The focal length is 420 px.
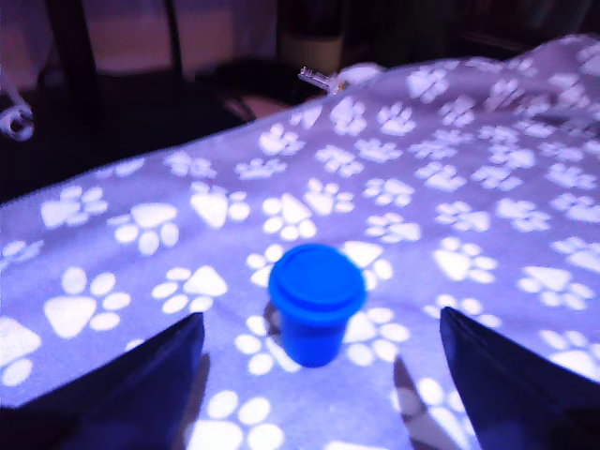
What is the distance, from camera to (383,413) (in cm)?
15.4

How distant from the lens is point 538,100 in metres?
0.387

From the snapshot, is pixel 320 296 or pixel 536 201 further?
pixel 536 201

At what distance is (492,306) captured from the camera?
0.201m

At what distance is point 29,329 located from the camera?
172 mm

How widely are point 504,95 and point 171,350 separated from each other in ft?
1.220

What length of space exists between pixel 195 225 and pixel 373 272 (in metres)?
0.095

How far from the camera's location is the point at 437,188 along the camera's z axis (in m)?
0.283

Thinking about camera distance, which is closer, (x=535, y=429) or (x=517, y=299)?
(x=535, y=429)

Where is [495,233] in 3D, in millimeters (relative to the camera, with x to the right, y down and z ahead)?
(112, 3, 248)

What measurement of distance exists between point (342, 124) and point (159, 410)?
279mm

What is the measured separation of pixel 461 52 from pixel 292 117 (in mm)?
271

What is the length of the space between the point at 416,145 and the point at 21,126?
282 millimetres

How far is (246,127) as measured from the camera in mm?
301

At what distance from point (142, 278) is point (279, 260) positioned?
0.078 m

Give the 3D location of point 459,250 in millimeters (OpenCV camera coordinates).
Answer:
(86, 12, 232)

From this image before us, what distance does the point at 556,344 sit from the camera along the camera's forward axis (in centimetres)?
18.4

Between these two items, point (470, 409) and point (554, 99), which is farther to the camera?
point (554, 99)

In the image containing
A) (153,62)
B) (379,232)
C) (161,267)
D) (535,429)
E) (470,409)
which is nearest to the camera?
(535,429)

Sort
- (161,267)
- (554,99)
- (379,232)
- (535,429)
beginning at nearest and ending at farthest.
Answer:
(535,429) < (161,267) < (379,232) < (554,99)

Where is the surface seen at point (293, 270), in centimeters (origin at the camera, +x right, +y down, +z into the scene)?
(-0.3, 1.5, 15.5)

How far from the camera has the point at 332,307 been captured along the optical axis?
0.473 feet

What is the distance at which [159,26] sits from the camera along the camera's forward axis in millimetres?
401
